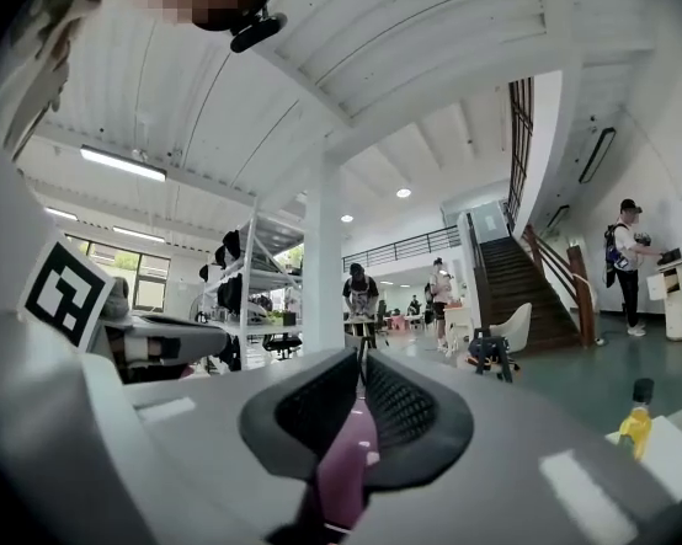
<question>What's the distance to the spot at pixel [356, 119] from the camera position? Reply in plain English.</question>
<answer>From the viewpoint of this photo, the spot at pixel [356, 119] is 1.35 meters away.</answer>
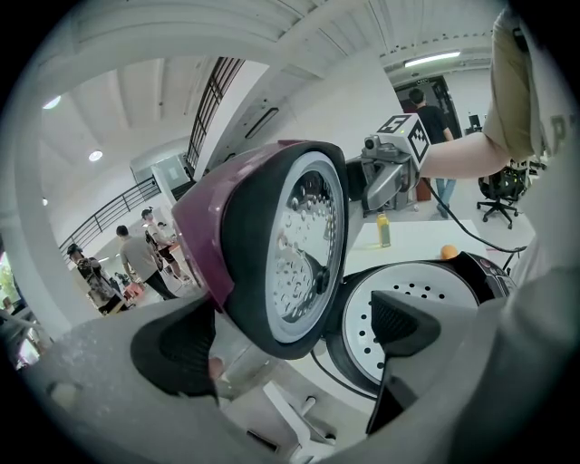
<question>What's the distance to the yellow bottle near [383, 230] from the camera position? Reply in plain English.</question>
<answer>From the viewpoint of this photo, the yellow bottle near [383, 230] is 0.51 meters away.</answer>
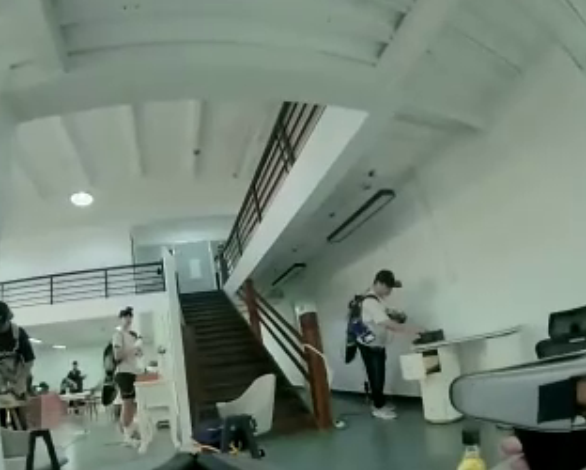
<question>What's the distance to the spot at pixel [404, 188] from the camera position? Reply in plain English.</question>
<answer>From the viewpoint of this photo, the spot at pixel [404, 188] is 3.54 meters away.</answer>
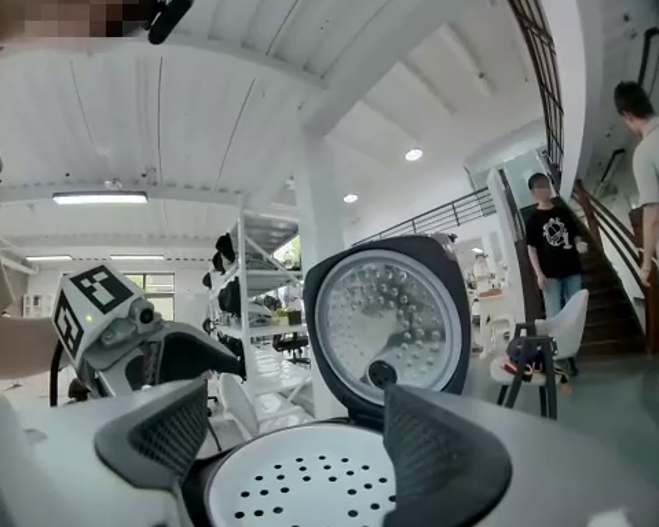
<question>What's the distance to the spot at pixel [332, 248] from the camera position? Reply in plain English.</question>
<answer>From the viewpoint of this photo, the spot at pixel [332, 248] is 1.42 meters away.</answer>
